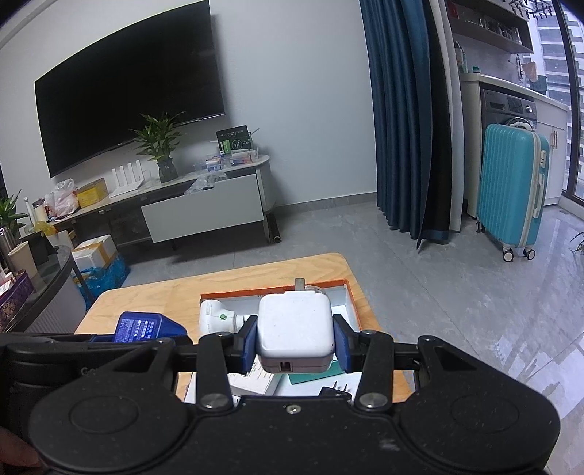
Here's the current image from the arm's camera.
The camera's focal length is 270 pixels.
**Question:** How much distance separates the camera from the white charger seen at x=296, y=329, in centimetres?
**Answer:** 12.1cm from the camera.

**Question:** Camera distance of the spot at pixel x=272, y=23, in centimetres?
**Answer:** That's 118.5cm.

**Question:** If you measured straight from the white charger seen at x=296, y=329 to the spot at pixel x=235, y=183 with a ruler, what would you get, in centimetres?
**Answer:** About 118.2cm, straight-line.

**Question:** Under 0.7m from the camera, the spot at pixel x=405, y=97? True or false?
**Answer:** false

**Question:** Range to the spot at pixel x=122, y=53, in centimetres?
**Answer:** 105.9cm.

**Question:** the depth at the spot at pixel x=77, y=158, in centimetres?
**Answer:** Maybe 132.3cm.

